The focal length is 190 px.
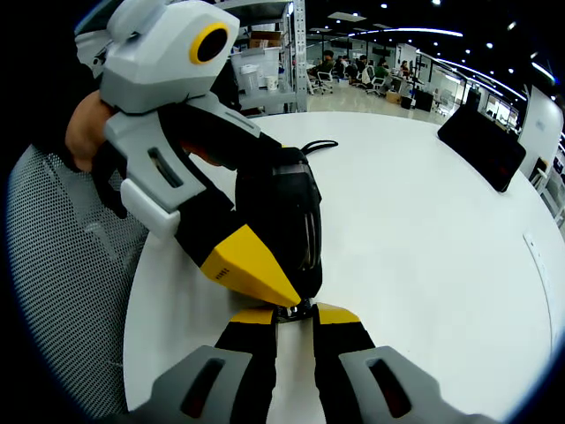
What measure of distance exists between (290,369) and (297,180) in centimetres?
11.9

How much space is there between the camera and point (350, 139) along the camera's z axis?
0.300 m

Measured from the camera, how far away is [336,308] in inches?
3.81

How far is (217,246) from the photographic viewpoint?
6.6cm

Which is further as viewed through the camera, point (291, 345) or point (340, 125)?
point (340, 125)

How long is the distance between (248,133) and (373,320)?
0.550 ft

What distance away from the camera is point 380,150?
0.892 feet

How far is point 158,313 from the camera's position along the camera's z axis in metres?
0.117

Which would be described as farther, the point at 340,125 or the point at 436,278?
the point at 340,125

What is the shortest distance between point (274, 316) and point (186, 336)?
0.272ft

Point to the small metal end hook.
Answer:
(296, 308)

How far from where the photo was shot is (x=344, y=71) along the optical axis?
3.565 metres

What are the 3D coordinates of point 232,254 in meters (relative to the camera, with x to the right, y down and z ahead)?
(-0.022, 0.014, 0.069)

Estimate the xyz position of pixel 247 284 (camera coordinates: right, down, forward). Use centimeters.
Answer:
(-1.8, 2.9, 7.5)

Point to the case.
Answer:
[283, 213]

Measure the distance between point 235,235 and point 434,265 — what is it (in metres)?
0.174

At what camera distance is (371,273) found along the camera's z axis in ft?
0.453

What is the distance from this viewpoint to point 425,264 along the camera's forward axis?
13.6 cm

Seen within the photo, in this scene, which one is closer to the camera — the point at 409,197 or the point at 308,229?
the point at 308,229
